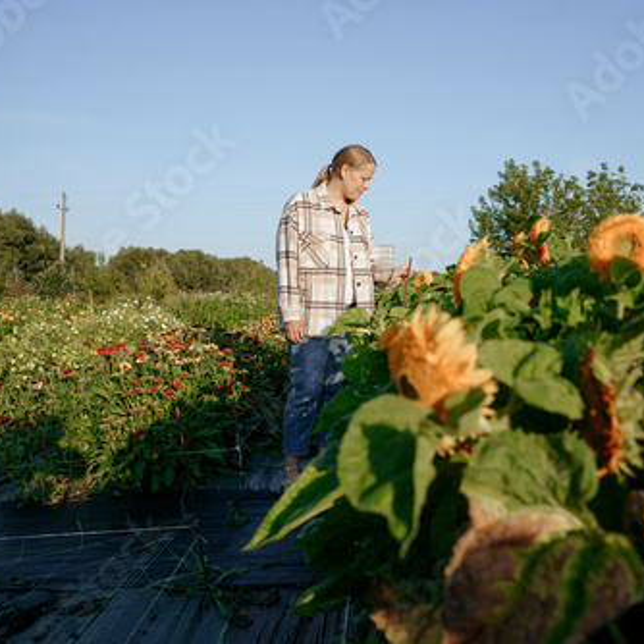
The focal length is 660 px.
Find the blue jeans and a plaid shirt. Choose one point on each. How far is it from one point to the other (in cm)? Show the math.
Blue jeans: pixel (311, 388), depth ≈ 305.7 cm
Plaid shirt: pixel (322, 261), depth ≈ 305.3 cm
Offset in the image plane ≈ 58.8 cm
Depth offset = 305.7 − 305.3 = 0.4 cm
Distance = √(offset in the image plane² + depth offset²) = √(58.8² + 0.4²) = 58.8 cm
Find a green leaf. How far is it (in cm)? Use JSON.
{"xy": [388, 463], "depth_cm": 90.4}
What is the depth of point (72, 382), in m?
3.524
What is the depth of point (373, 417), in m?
0.904
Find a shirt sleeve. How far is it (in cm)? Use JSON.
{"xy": [288, 267], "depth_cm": 298.2}
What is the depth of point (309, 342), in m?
3.070
